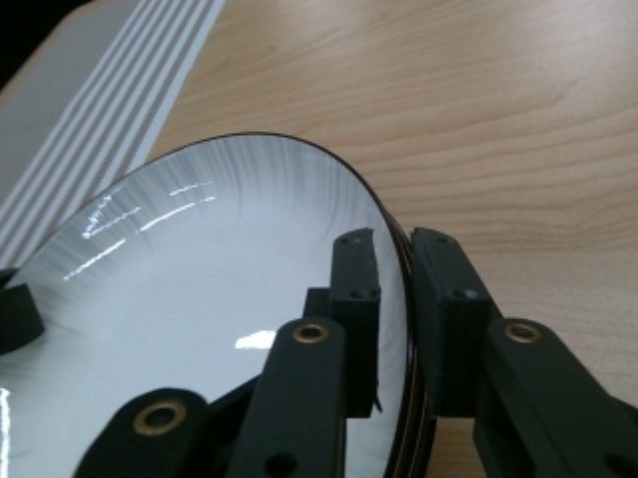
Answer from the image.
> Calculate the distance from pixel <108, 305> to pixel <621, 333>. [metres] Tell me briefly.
roughly 0.198 metres
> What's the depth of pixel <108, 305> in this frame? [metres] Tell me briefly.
Around 0.199 metres.
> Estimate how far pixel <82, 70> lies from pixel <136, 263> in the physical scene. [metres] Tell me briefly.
0.360 metres or so.
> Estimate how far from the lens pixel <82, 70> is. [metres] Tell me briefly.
Estimated at 0.464 metres.
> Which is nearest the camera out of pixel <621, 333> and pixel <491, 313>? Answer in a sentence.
I'd say pixel <491, 313>.
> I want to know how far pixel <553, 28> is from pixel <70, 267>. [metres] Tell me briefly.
0.247 metres or so.
